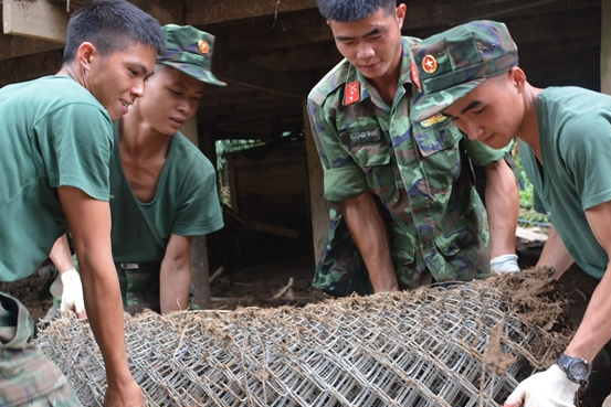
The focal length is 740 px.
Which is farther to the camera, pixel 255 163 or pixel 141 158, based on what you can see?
pixel 255 163

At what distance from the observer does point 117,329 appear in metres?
2.06

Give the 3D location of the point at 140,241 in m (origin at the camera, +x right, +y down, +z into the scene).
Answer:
(-0.75, 0.17, 3.35)

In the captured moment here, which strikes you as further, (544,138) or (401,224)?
(401,224)

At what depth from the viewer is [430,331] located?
213cm

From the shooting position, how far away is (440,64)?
2.24m

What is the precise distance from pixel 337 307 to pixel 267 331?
26 centimetres

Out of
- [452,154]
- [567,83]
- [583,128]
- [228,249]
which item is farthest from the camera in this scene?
[228,249]

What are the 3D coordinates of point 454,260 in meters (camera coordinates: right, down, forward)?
(0.63, 0.24, 3.10)

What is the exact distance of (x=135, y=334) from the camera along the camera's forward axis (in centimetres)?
244

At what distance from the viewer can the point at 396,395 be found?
79.6 inches

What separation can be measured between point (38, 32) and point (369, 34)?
285 centimetres

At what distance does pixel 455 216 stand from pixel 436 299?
88 cm

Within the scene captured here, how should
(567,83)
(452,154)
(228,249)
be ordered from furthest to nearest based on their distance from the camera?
(228,249) → (567,83) → (452,154)

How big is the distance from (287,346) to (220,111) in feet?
26.3

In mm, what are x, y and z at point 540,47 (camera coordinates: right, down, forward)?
(2295, -1517, 7187)

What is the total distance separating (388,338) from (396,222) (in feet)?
3.84

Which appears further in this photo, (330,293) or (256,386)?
(330,293)

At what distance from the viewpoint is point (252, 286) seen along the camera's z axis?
876 centimetres

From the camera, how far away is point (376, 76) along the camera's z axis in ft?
9.77

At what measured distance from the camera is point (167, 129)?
3.19m

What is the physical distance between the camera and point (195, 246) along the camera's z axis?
6689 millimetres

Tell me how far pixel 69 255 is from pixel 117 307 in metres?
1.34
